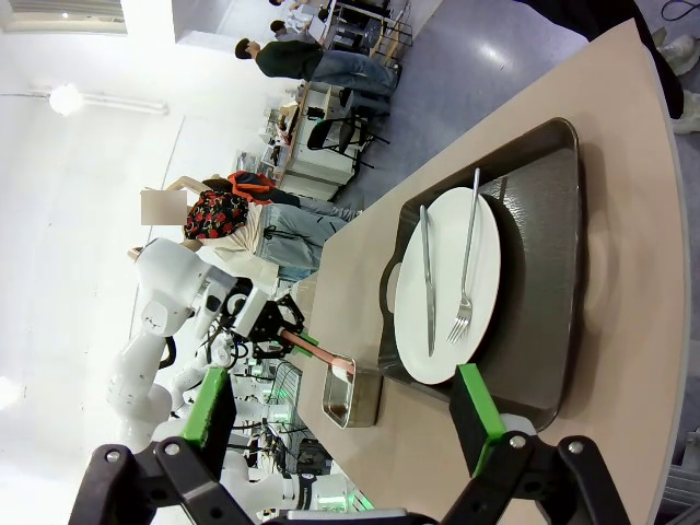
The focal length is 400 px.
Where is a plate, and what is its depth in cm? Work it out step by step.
Position in the image: (448, 213)
Edge pixels: (431, 383), (463, 189)
Size in pixels = sqrt((463 - 431)^2 + (383 - 189)^2) = 197 px
True size: about 25.2 cm
Depth = focal length * true size / size in pixels = 400 * 25.2 / 197 = 51.2 cm
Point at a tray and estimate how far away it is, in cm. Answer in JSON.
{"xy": [533, 174], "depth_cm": 38.9}
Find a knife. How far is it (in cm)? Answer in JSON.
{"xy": [423, 216], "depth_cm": 57.7}
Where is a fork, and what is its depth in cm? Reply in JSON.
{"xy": [463, 319], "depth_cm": 45.2}
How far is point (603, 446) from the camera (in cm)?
24.1
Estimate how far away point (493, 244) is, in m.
0.408
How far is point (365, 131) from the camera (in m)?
3.644
